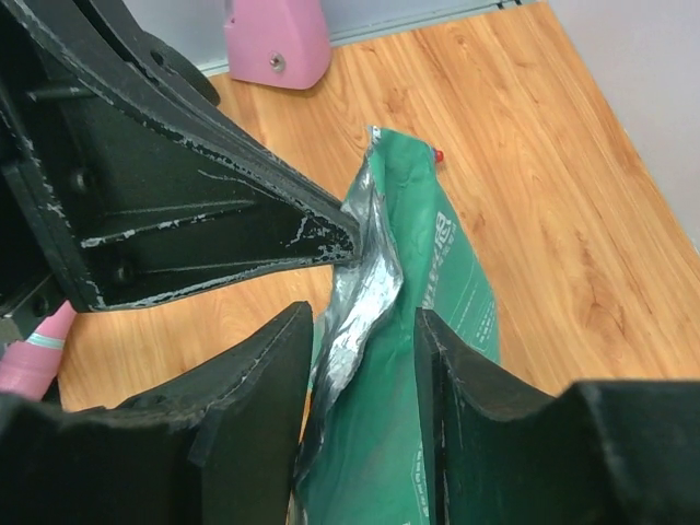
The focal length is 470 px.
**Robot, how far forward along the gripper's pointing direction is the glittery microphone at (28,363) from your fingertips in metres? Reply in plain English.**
The fingertips would come level with the glittery microphone at (28,363) after a forward move of 0.112m.

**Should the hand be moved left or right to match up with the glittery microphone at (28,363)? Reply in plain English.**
The side of the gripper that the glittery microphone at (28,363) is on is the left.

